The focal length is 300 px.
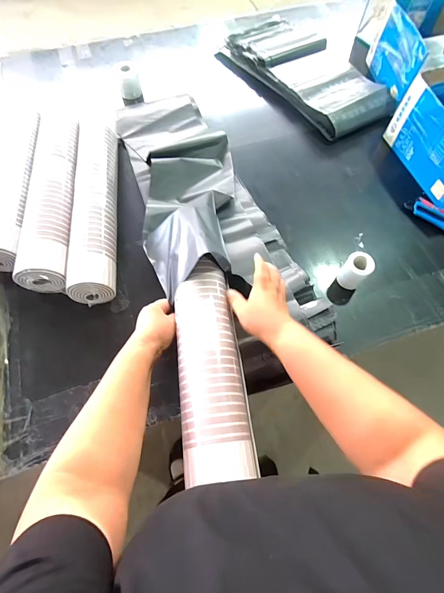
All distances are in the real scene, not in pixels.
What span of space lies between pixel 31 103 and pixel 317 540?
41.92 inches

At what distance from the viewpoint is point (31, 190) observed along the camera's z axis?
0.632 m

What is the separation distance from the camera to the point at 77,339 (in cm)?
57.5

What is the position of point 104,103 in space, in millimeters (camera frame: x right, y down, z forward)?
(-349, -570, 877)

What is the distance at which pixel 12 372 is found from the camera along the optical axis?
55.5cm

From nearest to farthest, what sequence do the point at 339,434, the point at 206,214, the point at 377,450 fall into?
the point at 377,450 → the point at 339,434 → the point at 206,214

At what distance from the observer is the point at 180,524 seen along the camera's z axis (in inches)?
8.72

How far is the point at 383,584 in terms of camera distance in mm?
171

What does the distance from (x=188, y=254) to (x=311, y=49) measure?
89.2 centimetres

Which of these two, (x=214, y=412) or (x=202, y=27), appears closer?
(x=214, y=412)

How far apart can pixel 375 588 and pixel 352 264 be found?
490mm

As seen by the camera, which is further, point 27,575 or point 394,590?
point 27,575

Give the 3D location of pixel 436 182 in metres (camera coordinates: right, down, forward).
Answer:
(0.507, -0.268, 0.701)

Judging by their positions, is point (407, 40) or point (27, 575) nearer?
point (27, 575)

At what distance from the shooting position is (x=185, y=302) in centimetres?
49.1

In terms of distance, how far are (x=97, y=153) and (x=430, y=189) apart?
2.612ft

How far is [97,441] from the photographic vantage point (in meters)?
0.338

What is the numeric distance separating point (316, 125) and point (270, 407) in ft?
3.596

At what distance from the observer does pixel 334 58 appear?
3.679 feet

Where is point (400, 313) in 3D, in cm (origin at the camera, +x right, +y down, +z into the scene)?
(36.3, 3.4, 60.3)

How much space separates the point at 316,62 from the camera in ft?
3.752

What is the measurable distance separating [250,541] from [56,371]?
0.479m

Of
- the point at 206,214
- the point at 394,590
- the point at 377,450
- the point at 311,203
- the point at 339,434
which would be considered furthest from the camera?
the point at 311,203
